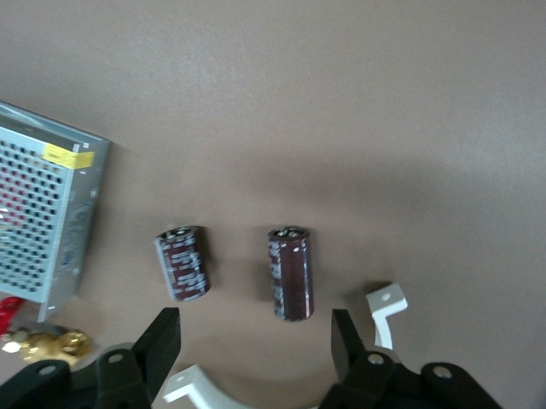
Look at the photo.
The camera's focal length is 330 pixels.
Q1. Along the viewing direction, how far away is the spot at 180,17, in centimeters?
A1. roughly 21.1 cm

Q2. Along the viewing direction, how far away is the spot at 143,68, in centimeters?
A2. roughly 21.9 cm

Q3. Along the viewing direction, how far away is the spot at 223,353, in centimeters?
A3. roughly 27.1 cm

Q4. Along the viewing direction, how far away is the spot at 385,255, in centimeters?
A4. roughly 24.6 cm

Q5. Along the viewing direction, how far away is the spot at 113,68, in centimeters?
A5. roughly 21.9 cm

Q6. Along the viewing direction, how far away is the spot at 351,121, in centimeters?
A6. roughly 22.4 cm

